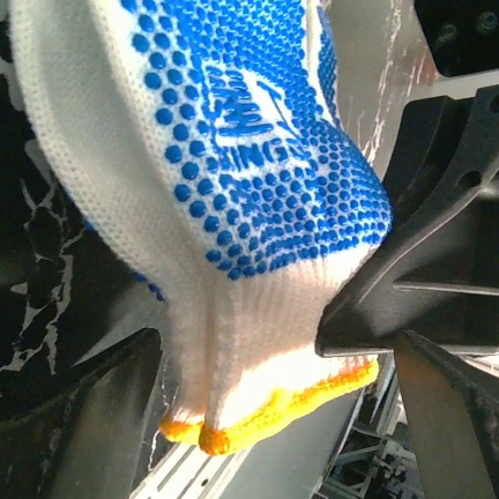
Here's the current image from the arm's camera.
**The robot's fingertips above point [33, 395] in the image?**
yes

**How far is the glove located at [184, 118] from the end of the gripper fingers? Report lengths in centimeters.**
about 7.9 cm

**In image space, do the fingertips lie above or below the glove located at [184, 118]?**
below

